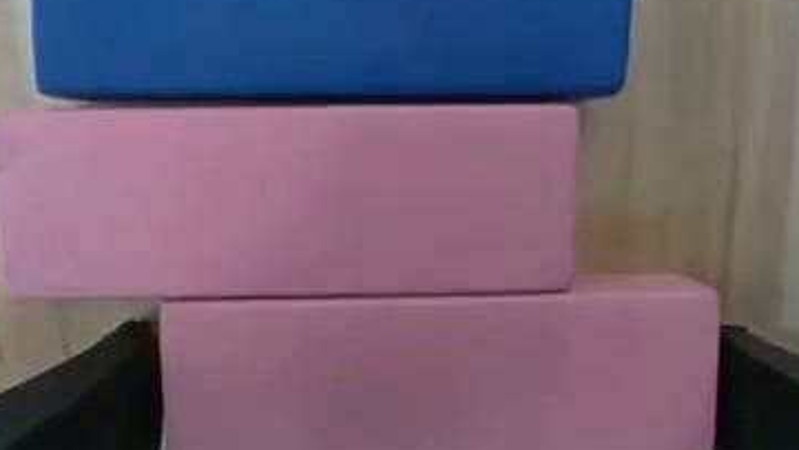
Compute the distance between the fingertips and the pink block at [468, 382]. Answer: 1.8 cm
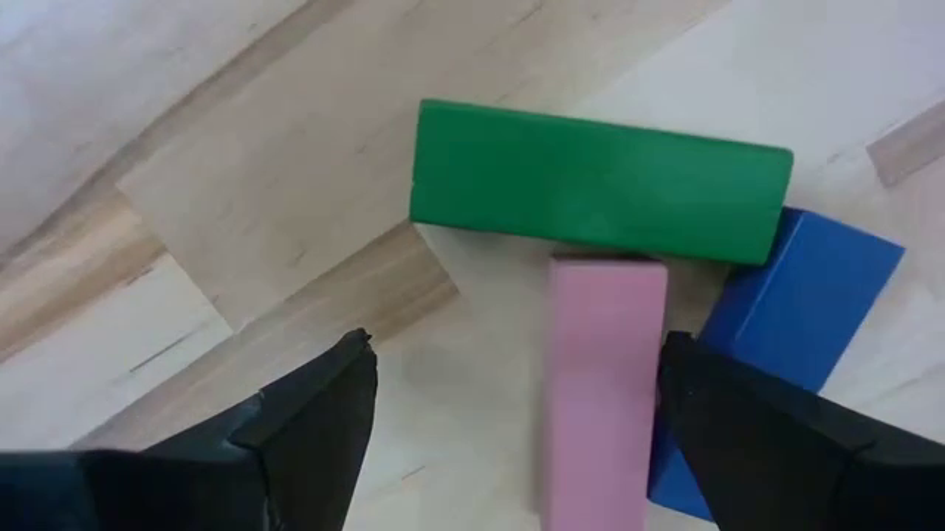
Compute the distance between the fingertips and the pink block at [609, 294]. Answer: 2.4 cm
